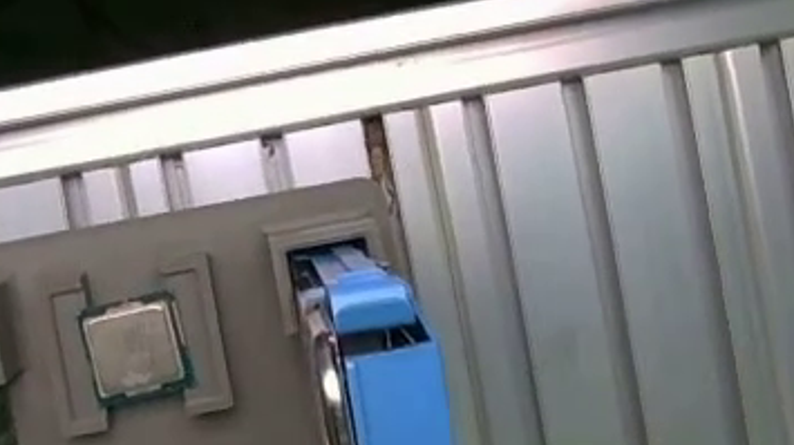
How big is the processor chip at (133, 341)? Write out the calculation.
Physical span ≈ 3.6 cm
Endpoints: (125, 303), (146, 397)
Apparent span = √((146 - 125)² + (397 - 303)²) = 96 px
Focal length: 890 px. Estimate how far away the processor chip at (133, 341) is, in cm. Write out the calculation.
Distance = focal length · physical span / apparent span = 890 · 3.6 / 96 = 33.4 cm
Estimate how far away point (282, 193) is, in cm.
34.2
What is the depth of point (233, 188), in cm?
34.6
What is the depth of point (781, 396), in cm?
34.9
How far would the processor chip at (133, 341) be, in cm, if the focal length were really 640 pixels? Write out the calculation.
Distance = focal length · physical span / apparent span = 640 · 3.6 / 96 = 24.0 cm
